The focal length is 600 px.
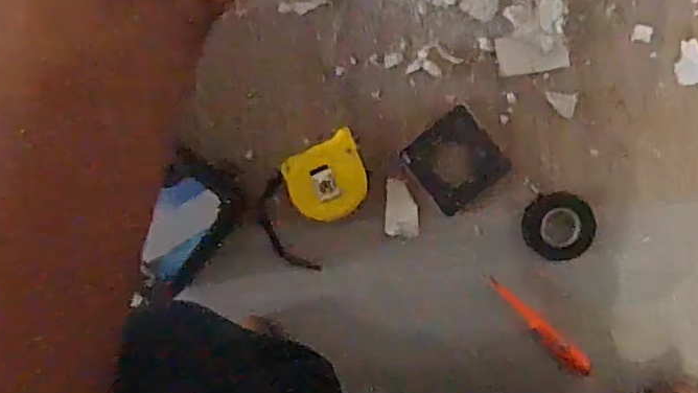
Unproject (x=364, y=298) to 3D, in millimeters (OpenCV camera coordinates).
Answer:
(15, 104, 608)

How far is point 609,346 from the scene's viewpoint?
61.6cm

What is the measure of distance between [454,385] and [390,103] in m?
0.286

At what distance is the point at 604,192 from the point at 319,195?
0.935ft

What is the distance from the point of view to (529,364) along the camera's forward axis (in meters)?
0.594

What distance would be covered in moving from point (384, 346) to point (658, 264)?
28.9 centimetres

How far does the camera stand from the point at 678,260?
0.606m

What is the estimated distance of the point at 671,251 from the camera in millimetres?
606

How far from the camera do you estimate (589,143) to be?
605 millimetres

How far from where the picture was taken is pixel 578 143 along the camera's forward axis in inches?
23.81

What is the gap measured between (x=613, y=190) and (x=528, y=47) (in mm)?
166

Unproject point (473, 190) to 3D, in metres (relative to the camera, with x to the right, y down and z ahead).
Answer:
(0.126, -0.006, 0.609)

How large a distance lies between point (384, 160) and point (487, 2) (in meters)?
0.184

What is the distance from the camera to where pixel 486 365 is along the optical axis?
0.592 meters

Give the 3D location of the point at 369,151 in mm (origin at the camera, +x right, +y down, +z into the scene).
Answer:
(21, -46, 615)

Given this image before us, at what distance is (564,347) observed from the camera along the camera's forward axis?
0.600m

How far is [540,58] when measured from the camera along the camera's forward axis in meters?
0.597

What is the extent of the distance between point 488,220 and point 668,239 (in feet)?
0.586
